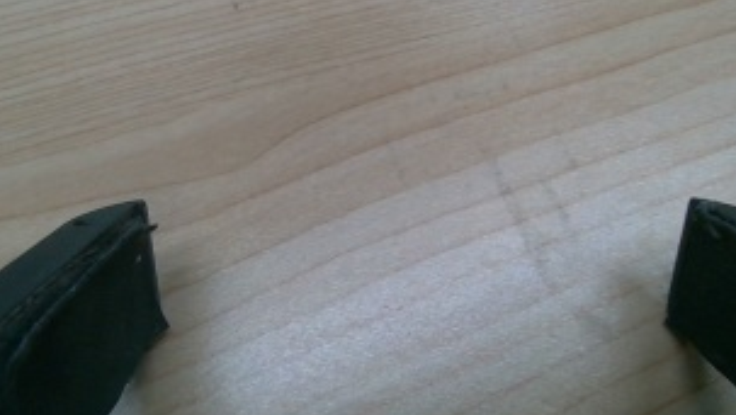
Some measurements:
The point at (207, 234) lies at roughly 10.9 centimetres from the camera.
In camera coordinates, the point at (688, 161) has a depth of 11.5 centimetres.
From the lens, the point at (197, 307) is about 10.2 centimetres away.
